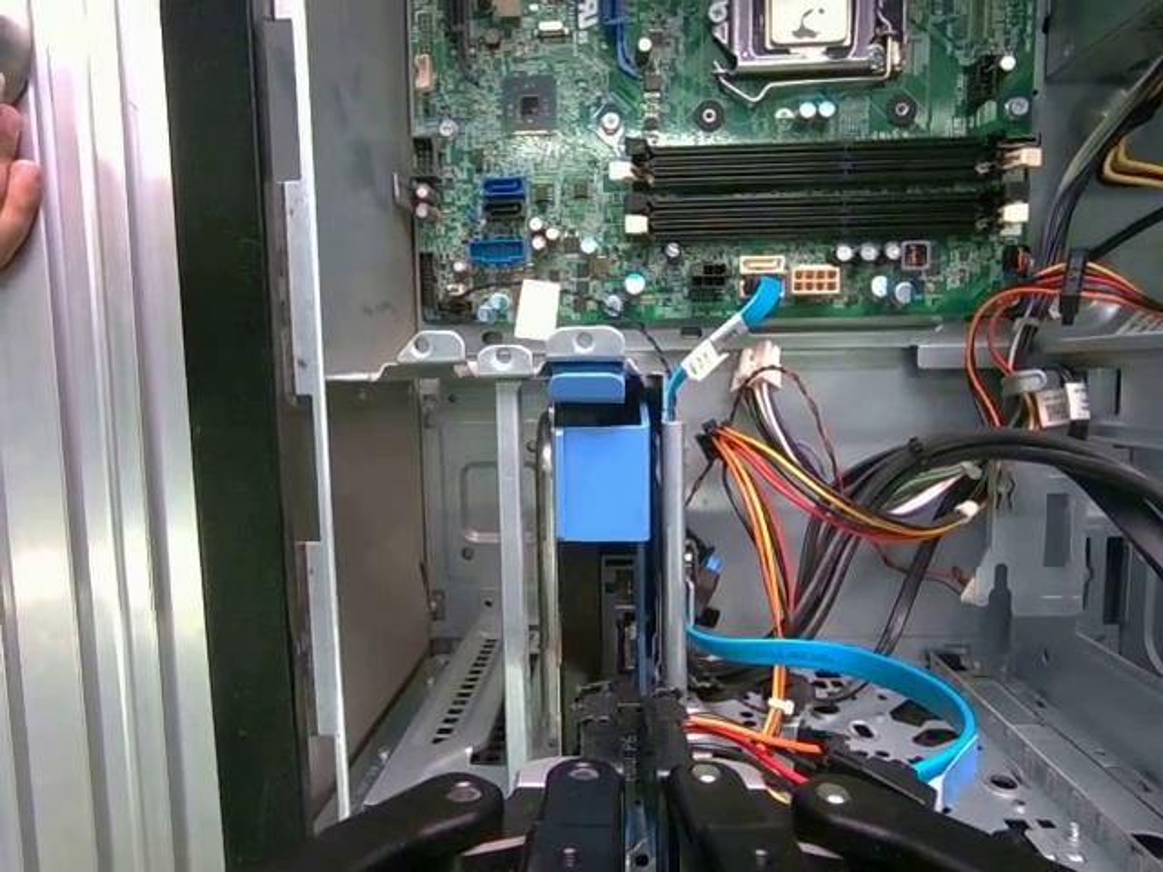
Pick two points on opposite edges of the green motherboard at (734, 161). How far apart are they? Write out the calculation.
Actual size: about 23.8 cm
Endpoints: (417, 161), (1036, 161)
Size in the image = 1036 - 417 = 619 px
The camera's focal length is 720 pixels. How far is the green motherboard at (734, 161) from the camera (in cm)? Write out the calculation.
Depth = focal length * actual size / size in the image = 720 * 23.8 / 619 = 27.7 cm
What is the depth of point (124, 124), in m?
0.318
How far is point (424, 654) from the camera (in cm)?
30.4
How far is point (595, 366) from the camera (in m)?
0.158
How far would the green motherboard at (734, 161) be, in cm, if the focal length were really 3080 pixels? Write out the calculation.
Depth = focal length * actual size / size in the image = 3080 * 23.8 / 619 = 118.4 cm
